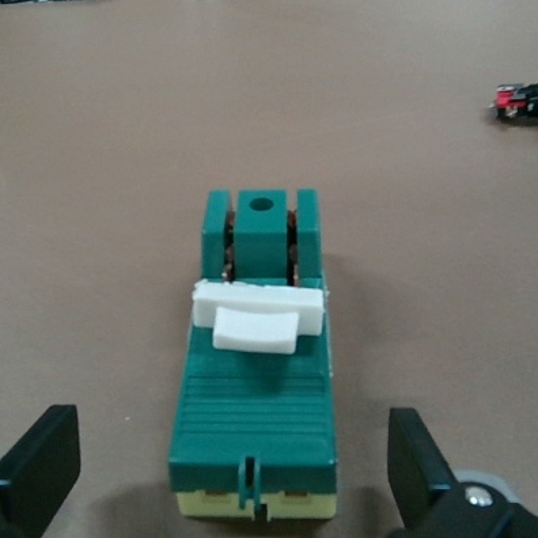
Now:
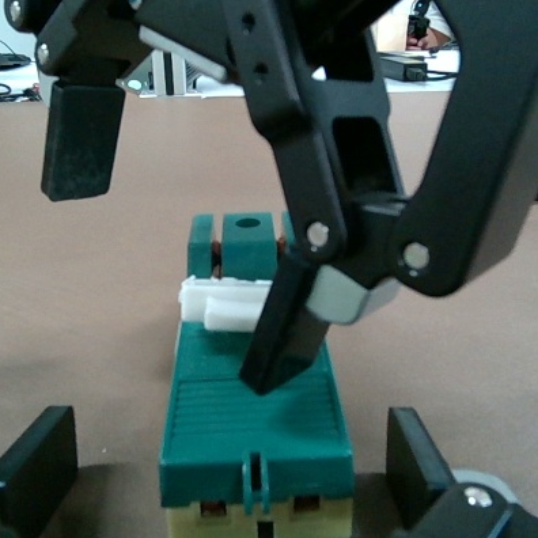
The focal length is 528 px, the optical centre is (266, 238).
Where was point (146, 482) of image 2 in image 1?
[163, 451]
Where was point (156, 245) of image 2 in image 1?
[180, 191]
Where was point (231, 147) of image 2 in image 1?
[261, 65]
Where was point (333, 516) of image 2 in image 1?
[320, 502]
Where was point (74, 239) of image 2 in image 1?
[101, 183]
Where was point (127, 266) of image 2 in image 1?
[151, 217]
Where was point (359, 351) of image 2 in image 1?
[366, 322]
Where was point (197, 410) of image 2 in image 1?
[202, 410]
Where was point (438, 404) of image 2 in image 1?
[433, 384]
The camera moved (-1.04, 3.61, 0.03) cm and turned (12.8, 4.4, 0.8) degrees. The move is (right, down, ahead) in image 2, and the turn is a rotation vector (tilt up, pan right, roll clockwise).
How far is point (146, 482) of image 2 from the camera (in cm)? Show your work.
Same point in image 1: (163, 451)
Lens distortion: small
With the camera's turn undone = (163, 451) rotated by (-12.8, -4.4, -0.8) degrees = (108, 613)
Shift in y = 613 - 482 = 131 px
Pixels from centre = 613 - 238 = 375 px
Depth = (focal length * move down - pixels from centre * move ahead) / shift = (528 * 3.61 - 375 * 0.03) / 131 = (1906.08 - 11.25) / 131 = 1894.83 / 131 = 14.5 cm
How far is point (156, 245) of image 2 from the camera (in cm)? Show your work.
Same point in image 1: (180, 191)
Lens distortion: small
With the camera's turn undone = (180, 191) rotated by (-12.8, -4.4, -0.8) degrees = (137, 311)
Shift in y = 311 - 245 = 66 px
Pixels from centre = 311 - 238 = 73 px
Depth = (focal length * move down - pixels from centre * move ahead) / shift = (528 * 3.61 - 73 * 0.03) / 66 = (1906.08 - 2.19) / 66 = 1903.89 / 66 = 28.8 cm
